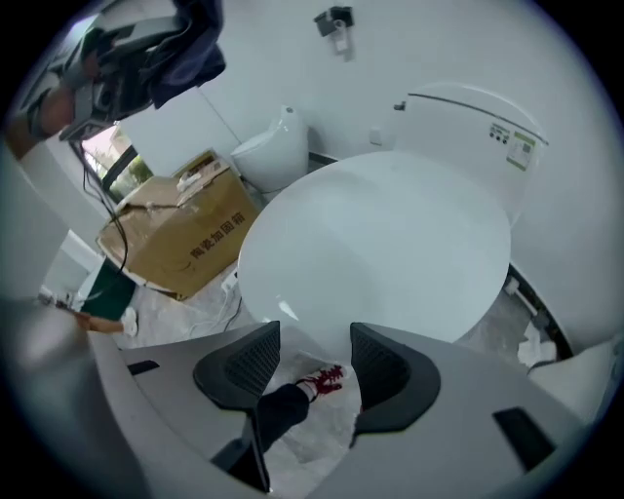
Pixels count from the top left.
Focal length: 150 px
Operator: Which is the more distant of the surface at (300, 163) and the surface at (354, 129)?
(1) the surface at (354, 129)
(2) the surface at (300, 163)
Robot: 2
Operator: Given 40 centimetres, is the surface at (325, 134) nearer the camera than that?
(1) Yes
(2) No
Robot: 2
Operator: For my depth test, please say which of the surface at (212, 332) and the surface at (207, 306) is the farther object.
(1) the surface at (207, 306)
(2) the surface at (212, 332)
Robot: 1
